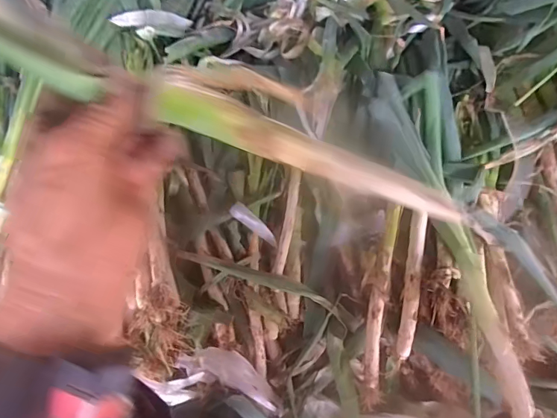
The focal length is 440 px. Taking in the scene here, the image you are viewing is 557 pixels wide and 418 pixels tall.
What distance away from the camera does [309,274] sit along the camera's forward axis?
0.81 m

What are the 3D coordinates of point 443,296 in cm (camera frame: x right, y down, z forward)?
(27.2, 14.5, 69.5)

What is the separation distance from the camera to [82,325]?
208mm

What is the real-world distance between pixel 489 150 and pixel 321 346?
49.7 cm

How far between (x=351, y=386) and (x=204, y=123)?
0.60m

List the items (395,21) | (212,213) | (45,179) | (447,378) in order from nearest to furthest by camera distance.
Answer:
(45,179) < (447,378) < (212,213) < (395,21)

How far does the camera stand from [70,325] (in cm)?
20.3

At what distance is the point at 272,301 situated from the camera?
0.74m

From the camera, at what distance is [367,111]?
2.712 ft

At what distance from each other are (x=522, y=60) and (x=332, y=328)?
0.67m

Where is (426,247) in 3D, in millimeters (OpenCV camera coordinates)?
(264, 69, 761)

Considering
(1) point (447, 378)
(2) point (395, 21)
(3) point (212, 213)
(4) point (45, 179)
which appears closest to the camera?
(4) point (45, 179)

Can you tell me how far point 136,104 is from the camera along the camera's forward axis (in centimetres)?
24.1

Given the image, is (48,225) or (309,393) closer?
(48,225)

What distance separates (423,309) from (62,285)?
64.4 cm

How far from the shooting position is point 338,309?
762mm

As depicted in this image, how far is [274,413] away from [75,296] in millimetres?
584

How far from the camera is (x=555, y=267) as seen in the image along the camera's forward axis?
2.473 ft

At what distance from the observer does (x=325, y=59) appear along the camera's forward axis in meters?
0.89

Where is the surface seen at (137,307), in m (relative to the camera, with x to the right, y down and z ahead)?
(-0.216, 0.154, 0.676)

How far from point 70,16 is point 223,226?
0.44 m

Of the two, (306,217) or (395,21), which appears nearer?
(306,217)
